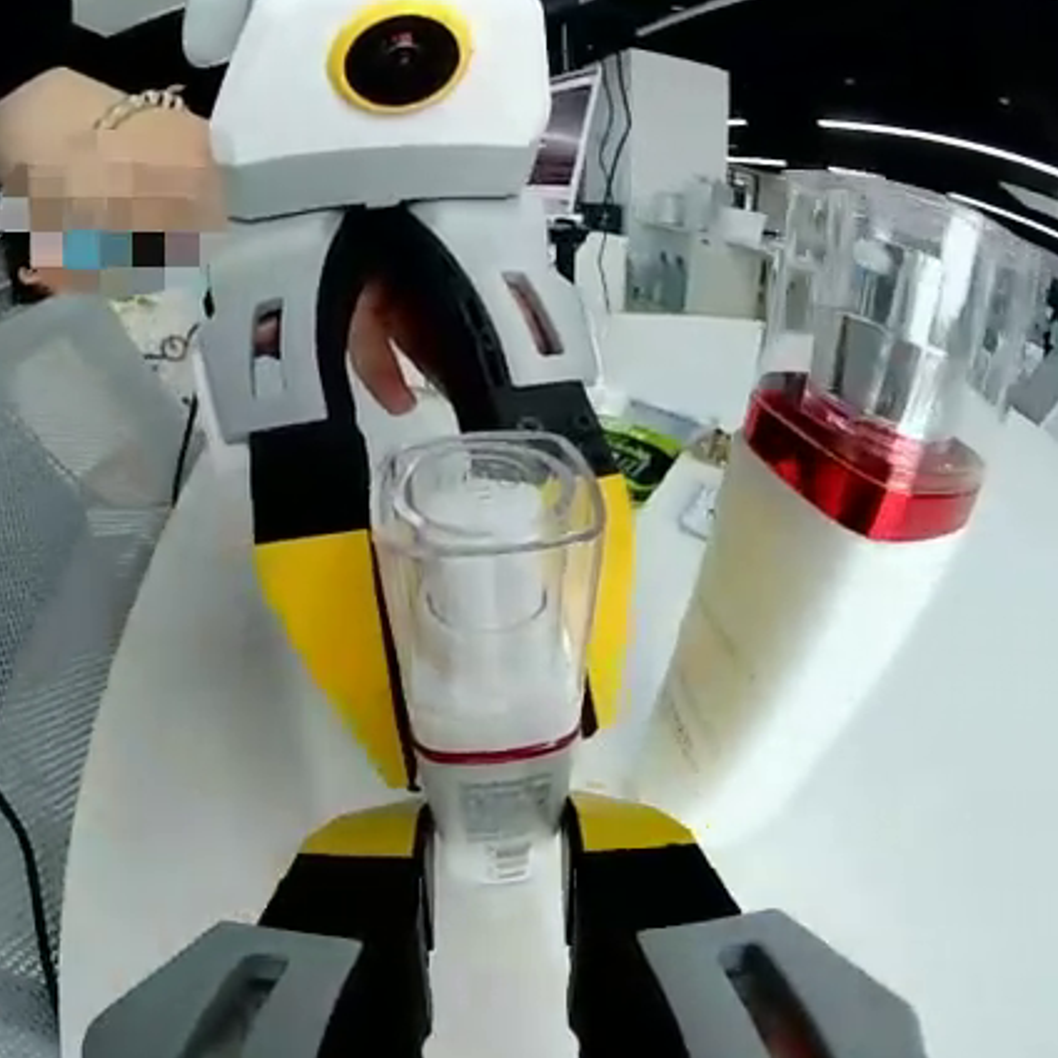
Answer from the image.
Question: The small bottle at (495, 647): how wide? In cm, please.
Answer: 2.8 cm

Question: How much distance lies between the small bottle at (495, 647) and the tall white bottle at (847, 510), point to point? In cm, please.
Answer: 5.3 cm

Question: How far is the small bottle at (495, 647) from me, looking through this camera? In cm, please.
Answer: 6.9 cm

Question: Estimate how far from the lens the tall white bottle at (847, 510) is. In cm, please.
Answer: 6.2 cm

